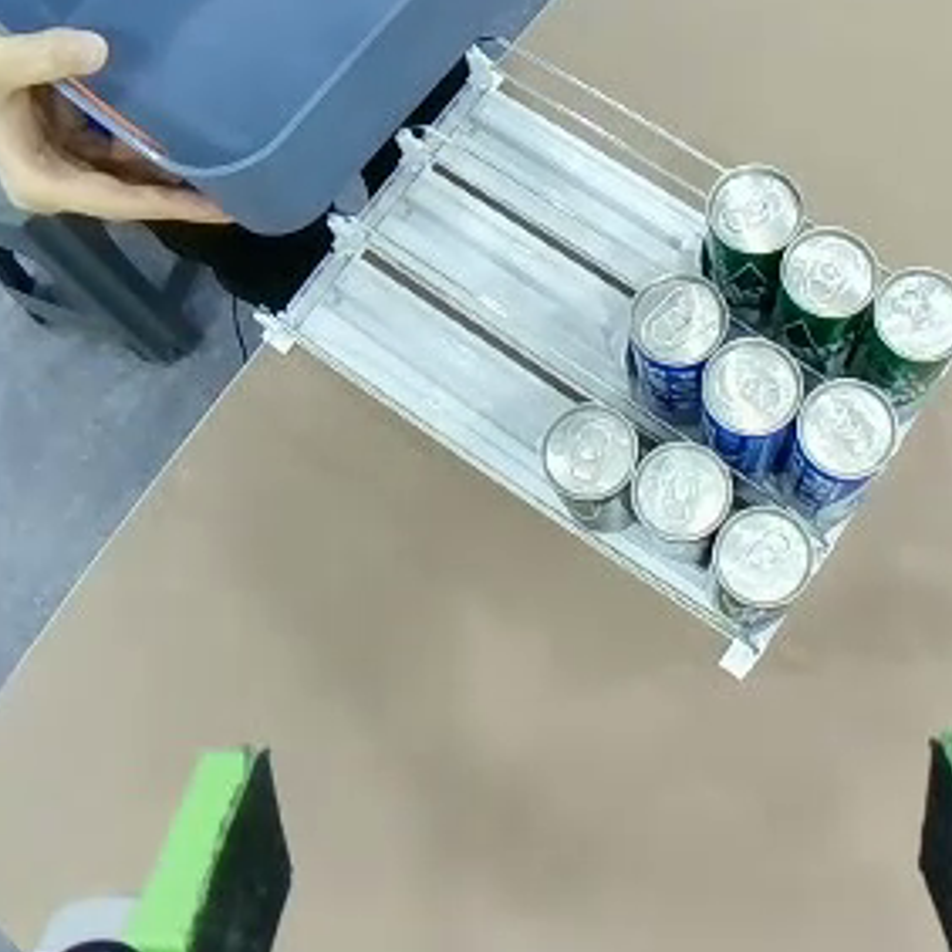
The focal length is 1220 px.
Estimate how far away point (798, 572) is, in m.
0.604
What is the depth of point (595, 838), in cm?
69.2
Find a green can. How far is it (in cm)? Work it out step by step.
Position in the image: (828, 271)
Edge pixels: (781, 278), (867, 317)
Apparent size = sqrt((867 - 781)**2 + (317 - 278)**2) = 94 px
Real size ~ 4.9 cm
Depth = focal length * real size / apparent size = 1220 * 4.9 / 94 = 63.6 cm
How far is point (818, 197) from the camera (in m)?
0.788
